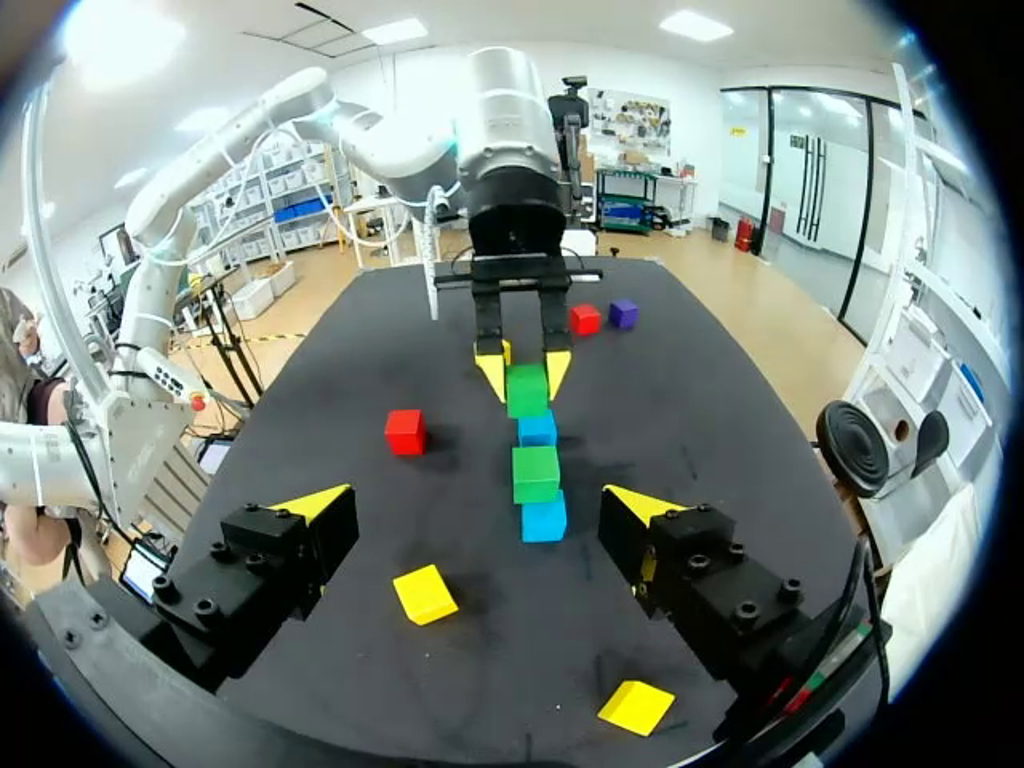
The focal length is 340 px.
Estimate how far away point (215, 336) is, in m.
1.210
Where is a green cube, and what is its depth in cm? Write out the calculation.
Position in the image: (535, 464)
Opposite edges: (512, 475), (559, 475)
Apparent size = 559 − 512 = 47 px
Physical size ≈ 3.0 cm
Depth = focal length × physical size ÷ apparent size = 340 × 3.0 ÷ 47 = 21.7 cm
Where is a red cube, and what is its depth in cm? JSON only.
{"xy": [407, 431], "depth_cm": 28.8}
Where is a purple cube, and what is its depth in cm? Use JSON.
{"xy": [624, 312], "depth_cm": 44.0}
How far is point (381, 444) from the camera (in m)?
0.316
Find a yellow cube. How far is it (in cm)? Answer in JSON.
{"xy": [424, 596], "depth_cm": 17.2}
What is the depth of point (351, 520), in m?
0.099
